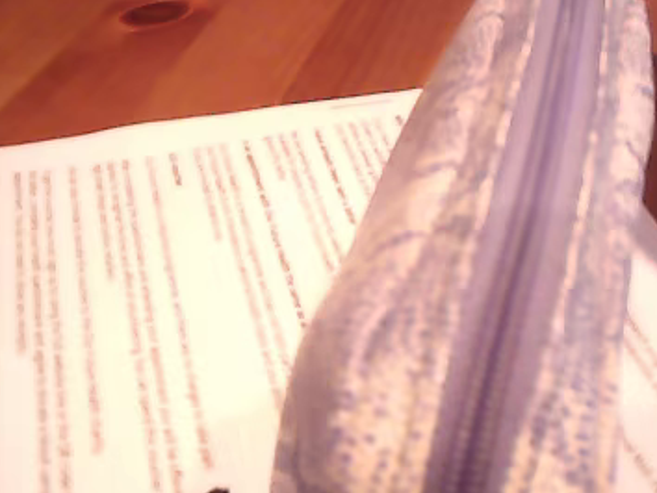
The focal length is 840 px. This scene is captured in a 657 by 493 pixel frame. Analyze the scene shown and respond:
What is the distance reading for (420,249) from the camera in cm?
11.6

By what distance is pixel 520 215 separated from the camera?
0.117 meters

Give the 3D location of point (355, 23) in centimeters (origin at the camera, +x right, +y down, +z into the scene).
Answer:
(1.1, -9.3, 36.2)

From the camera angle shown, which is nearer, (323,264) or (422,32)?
(323,264)

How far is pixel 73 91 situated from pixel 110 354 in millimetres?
133

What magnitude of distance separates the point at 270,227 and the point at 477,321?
16.2 cm

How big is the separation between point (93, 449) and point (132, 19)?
0.708 ft

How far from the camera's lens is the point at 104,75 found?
1.084 ft

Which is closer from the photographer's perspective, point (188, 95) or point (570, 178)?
point (570, 178)

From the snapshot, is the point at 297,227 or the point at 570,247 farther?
the point at 297,227

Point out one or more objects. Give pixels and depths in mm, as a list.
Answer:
- zipper (522, 245): 114 mm

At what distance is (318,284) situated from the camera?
0.246 metres

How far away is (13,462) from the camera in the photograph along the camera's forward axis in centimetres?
20.0

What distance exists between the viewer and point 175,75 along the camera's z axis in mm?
331

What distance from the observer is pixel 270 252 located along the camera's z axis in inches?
10.09

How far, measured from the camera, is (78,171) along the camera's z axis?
28.6cm

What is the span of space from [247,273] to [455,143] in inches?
5.18

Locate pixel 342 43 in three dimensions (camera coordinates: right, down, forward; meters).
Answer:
(0.006, -0.082, 0.350)
